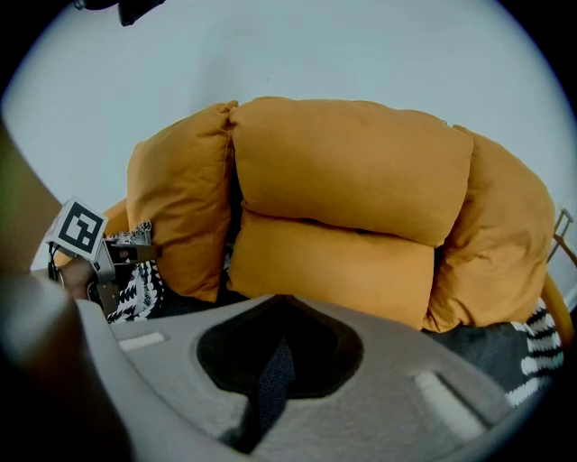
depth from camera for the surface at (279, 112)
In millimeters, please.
135
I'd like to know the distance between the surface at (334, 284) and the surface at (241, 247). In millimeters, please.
147
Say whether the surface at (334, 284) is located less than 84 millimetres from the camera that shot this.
No.
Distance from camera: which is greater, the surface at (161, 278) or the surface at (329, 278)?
surface at (161, 278)
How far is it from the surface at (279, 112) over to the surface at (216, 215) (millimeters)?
191
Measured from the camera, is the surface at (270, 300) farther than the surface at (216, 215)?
No.
